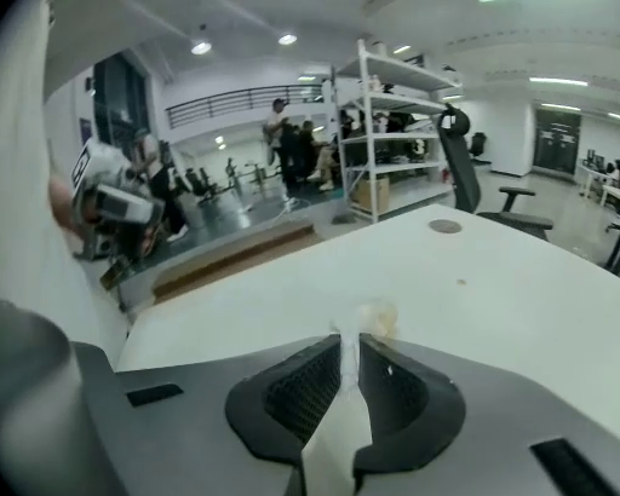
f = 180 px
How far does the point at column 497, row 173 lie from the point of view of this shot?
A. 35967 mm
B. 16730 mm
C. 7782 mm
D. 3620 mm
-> D
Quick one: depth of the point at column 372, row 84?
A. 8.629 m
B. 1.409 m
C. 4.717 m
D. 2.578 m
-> B
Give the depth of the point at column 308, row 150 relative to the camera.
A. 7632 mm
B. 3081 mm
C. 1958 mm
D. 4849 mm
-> B
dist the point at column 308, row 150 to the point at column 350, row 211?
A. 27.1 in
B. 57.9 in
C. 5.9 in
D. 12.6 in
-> B
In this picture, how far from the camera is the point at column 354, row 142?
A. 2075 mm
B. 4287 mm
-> A
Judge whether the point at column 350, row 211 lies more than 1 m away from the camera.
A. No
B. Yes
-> B
